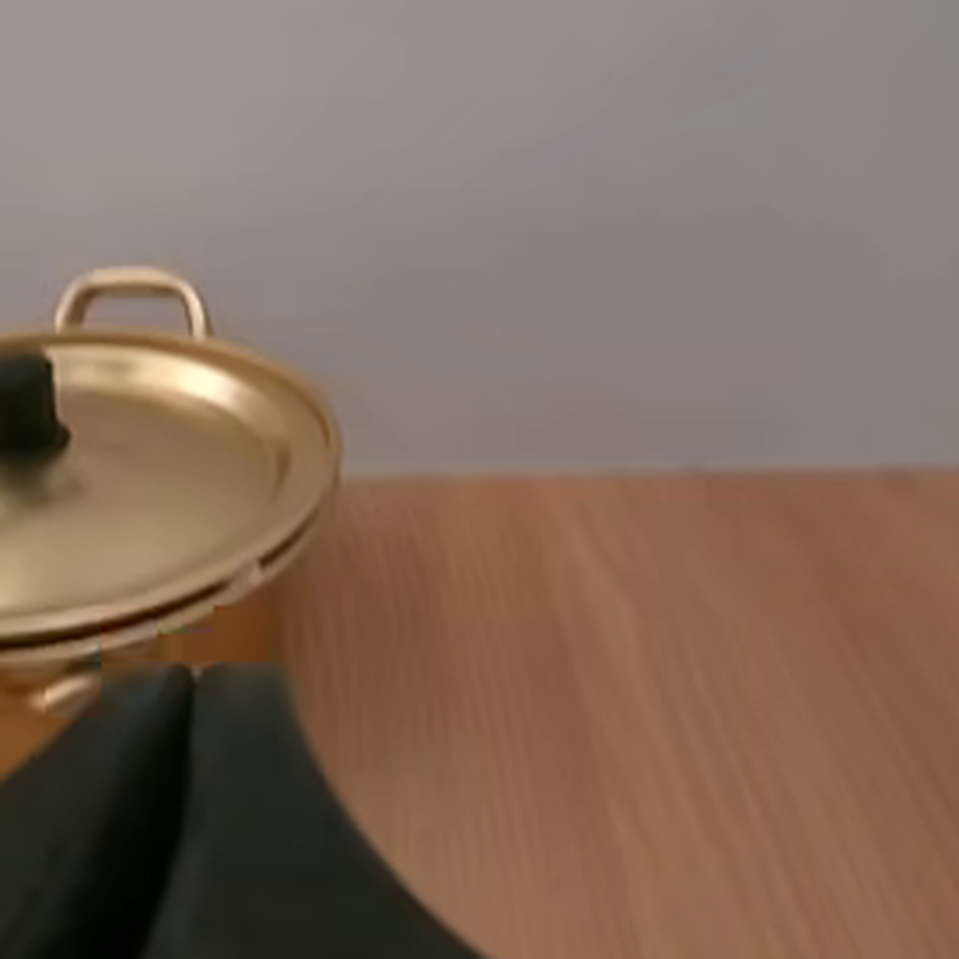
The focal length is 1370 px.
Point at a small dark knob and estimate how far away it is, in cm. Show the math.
Pixel: (12, 383)
Opposite edges: (14, 351), (20, 463)
Size in the image = √((20 - 14)² + (463 - 351)²) = 112 px
True size ≈ 2.9 cm
Distance = focal length · true size / size in the image = 1370 · 2.9 / 112 = 35.5 cm
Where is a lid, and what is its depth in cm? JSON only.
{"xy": [64, 484], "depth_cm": 35.0}
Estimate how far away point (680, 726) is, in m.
0.372
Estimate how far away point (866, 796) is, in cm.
34.5
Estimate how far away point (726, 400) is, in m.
0.500
